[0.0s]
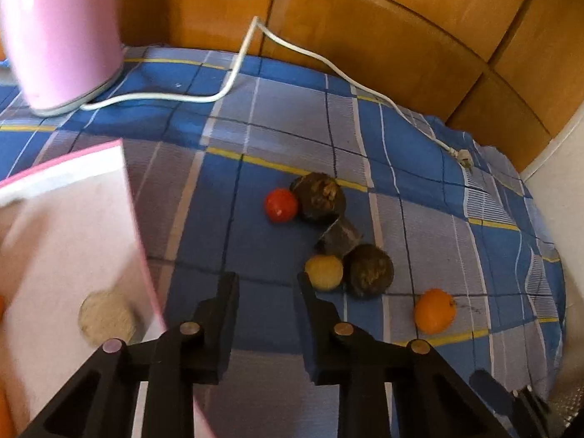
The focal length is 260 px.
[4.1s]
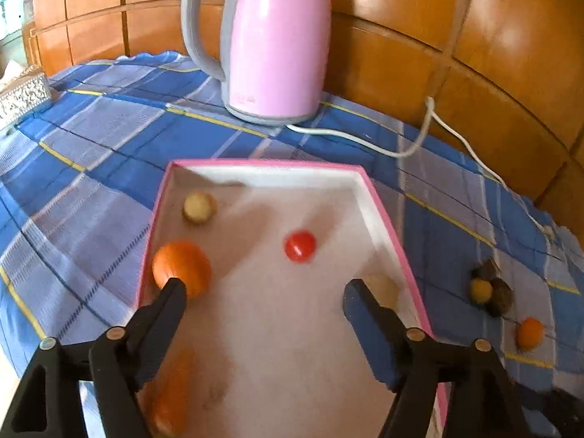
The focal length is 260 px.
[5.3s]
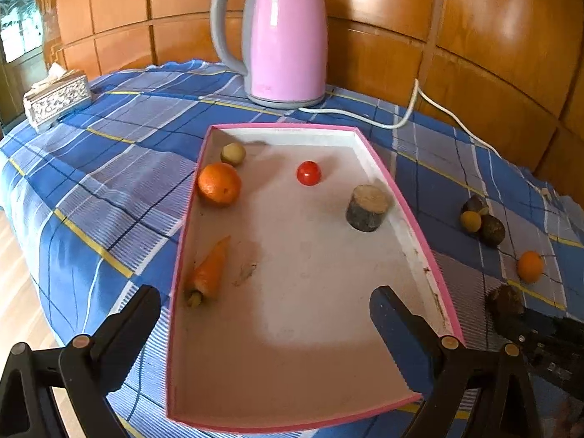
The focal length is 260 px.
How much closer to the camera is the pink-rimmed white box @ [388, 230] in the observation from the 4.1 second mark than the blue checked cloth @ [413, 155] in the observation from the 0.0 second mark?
0.098 meters

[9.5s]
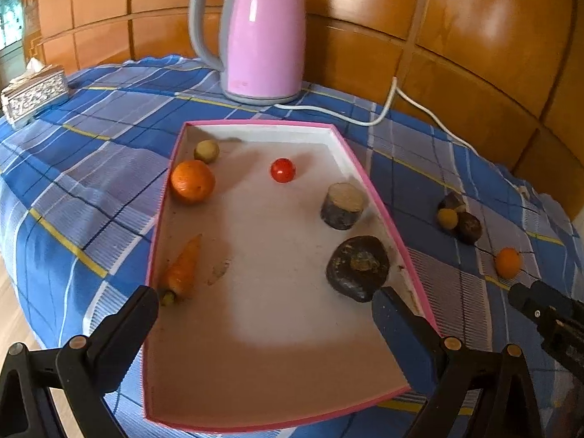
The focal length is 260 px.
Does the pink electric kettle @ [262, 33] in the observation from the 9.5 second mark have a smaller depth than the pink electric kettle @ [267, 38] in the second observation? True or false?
False

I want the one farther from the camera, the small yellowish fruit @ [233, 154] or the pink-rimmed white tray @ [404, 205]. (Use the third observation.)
The small yellowish fruit

